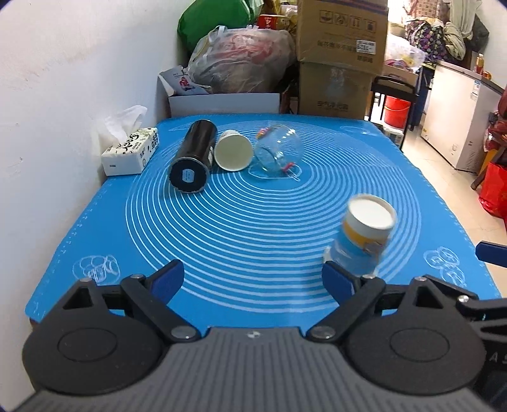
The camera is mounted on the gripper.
To grasp the white paper cup, what opening width is needed?
Roughly 2.8 inches.

Do you think the table stand cardboard boxes or the black tumbler is closer to the camera?
The black tumbler.

Which is the more faraway one, the tissue box at pixel (131, 150) or the white box at pixel (221, 103)?
The white box.

